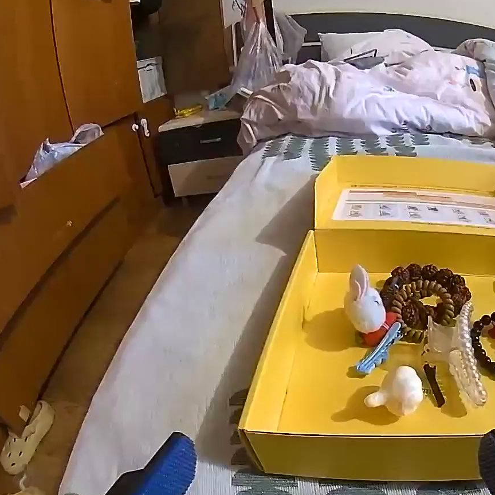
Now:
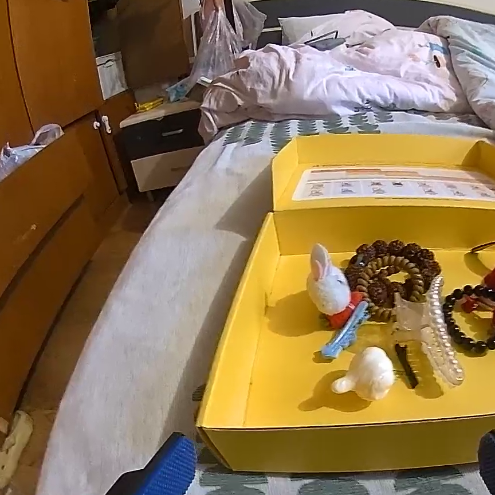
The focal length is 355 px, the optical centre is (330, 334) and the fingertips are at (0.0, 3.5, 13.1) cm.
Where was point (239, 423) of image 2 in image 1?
[274, 428]
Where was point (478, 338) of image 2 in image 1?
out of view
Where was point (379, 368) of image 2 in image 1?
[409, 386]
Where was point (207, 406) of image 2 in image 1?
[249, 410]
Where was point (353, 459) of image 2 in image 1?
[379, 469]
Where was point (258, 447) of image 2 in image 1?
[290, 452]
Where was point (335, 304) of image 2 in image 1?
[371, 323]
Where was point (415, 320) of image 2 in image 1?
[444, 343]
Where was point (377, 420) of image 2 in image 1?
[403, 433]
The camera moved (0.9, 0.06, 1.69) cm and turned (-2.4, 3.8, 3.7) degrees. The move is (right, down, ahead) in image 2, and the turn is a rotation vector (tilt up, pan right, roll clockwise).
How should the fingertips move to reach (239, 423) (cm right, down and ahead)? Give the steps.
In image 1: (274, 428)
Lens distortion: too large to triangulate
Depth by eye ≈ 22.9 cm
Right of the camera ≈ -6.2 cm
Down from the camera ≈ 6.0 cm
Offset = (right, down, depth) - fingertips = (-6.2, 6.0, 22.9) - (0.0, 3.5, 13.1) = (-6.2, 2.5, 9.8) cm
Between the fingers? no
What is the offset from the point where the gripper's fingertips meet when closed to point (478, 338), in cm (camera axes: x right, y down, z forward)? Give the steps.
In image 1: out of view, so can't triangulate
Depth by eye ≈ 27.1 cm
Right of the camera ≈ 12.0 cm
Down from the camera ≈ 0.4 cm
Offset = (right, down, depth) - fingertips = (12.0, 0.4, 27.1) - (0.0, 3.5, 13.1) = (12.0, -3.1, 14.0) cm
Between the fingers? no
